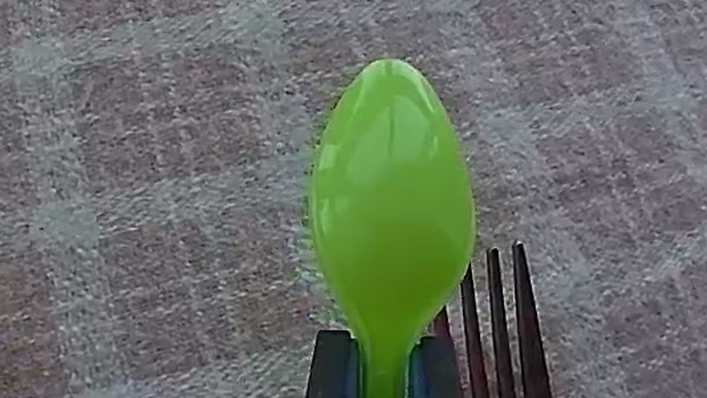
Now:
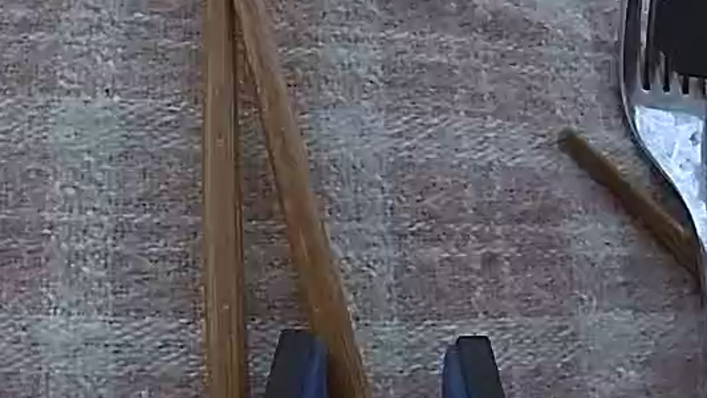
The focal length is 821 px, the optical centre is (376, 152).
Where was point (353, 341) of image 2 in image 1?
out of view
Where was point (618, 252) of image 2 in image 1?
out of view
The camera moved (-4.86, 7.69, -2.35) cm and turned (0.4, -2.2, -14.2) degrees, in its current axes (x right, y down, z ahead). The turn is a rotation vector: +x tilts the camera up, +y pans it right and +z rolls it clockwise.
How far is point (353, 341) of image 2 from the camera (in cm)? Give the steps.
Match in image 1: out of view, so can't triangulate
Depth by eye ≈ 13.7 cm
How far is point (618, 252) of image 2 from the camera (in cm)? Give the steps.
Match in image 1: out of view, so can't triangulate
Depth by eye ≈ 15.9 cm
